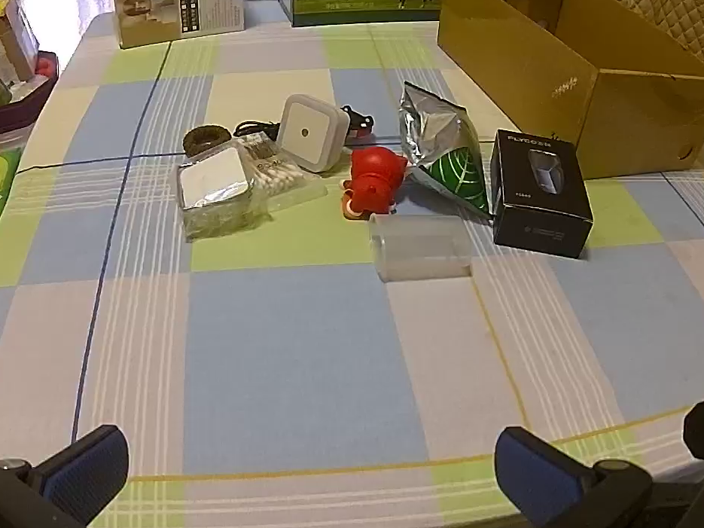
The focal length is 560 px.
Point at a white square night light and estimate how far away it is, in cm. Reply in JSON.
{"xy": [309, 128], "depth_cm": 50.9}
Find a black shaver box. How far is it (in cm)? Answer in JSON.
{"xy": [540, 196], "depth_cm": 43.6}
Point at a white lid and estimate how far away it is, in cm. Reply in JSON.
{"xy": [216, 191], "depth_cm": 44.8}
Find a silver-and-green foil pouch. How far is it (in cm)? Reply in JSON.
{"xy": [442, 147], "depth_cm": 48.4}
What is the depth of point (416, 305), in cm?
41.2
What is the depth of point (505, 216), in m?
0.437
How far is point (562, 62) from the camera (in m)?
0.479
